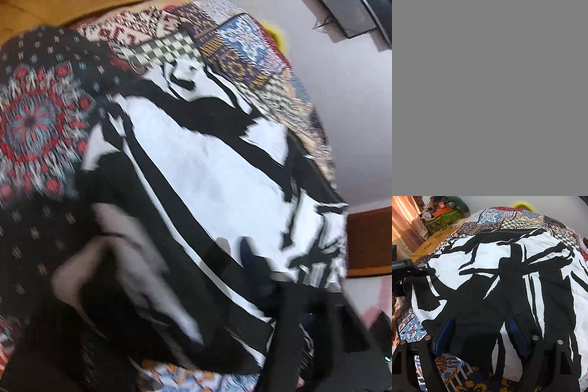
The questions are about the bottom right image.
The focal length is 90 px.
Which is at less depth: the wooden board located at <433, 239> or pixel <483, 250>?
Pixel <483, 250>.
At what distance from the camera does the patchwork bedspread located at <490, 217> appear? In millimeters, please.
It's about 411 millimetres away.
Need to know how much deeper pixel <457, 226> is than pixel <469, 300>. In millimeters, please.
Depth difference is 532 millimetres.
